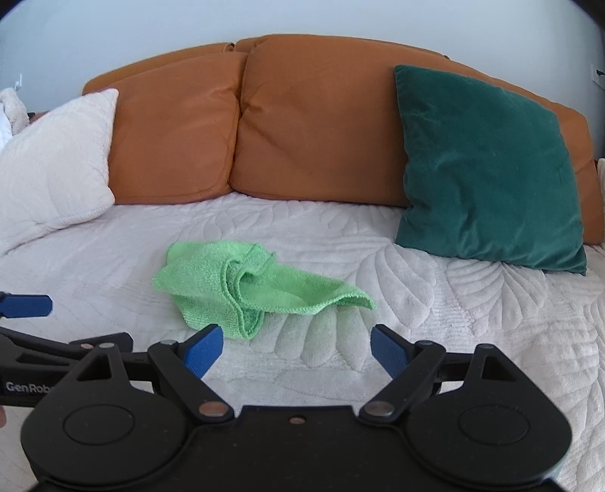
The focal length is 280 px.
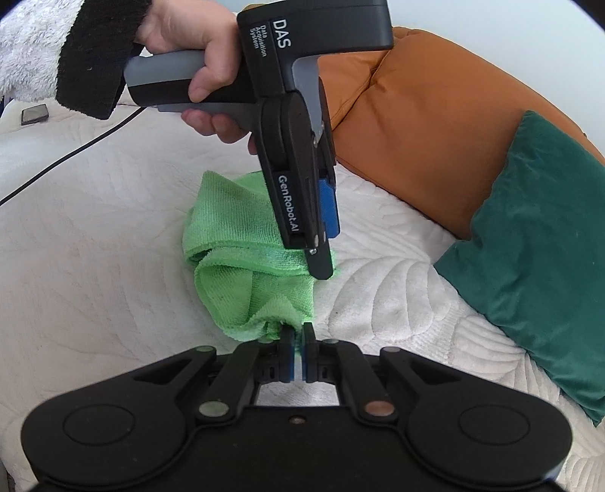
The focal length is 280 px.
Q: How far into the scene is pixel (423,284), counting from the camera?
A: 0.268 meters
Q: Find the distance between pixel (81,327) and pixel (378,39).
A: 0.223 meters
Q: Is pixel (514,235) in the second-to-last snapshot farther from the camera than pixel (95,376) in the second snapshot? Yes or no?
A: Yes
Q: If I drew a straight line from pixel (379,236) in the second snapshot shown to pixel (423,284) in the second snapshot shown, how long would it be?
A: 0.081 meters
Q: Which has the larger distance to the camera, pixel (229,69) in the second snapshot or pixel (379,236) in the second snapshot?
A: Pixel (379,236) in the second snapshot
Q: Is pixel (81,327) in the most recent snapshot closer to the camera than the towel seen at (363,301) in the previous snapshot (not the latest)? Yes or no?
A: Yes
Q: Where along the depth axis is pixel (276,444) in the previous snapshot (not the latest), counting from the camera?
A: 0.046 meters
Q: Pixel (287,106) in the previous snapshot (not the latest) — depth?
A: 0.489 meters
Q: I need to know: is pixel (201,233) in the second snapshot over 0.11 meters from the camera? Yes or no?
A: Yes
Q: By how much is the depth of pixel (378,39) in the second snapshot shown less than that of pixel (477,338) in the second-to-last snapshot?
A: 0.132 meters
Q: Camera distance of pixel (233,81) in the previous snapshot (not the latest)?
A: 0.533 meters
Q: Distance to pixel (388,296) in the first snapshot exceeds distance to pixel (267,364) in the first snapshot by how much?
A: 0.048 meters
